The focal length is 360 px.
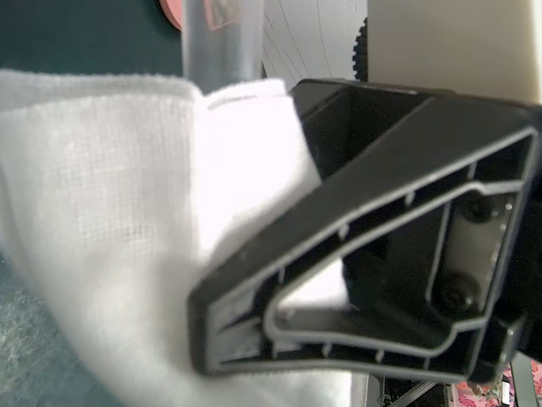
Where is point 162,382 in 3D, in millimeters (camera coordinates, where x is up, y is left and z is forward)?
(-27, 18, 59)

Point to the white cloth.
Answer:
[108,218]

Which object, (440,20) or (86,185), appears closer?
(86,185)

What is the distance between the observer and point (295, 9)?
1.879ft

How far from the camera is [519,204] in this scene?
9.0 centimetres

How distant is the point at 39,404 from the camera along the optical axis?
212 millimetres

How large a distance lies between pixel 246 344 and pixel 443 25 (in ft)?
0.297

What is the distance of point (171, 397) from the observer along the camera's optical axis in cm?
6.1

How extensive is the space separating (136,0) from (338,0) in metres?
0.347

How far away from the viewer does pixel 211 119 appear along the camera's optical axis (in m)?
0.053

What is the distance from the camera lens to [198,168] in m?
0.052

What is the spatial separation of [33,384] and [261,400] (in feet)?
0.688

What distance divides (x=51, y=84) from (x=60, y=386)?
9.63 inches

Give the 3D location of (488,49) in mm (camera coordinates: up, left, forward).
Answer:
(37, -54, 98)

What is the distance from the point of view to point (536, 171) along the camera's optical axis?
9.1 centimetres

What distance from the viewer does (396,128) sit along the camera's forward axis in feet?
0.278

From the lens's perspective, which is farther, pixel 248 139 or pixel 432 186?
pixel 432 186

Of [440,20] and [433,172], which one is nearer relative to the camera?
[433,172]
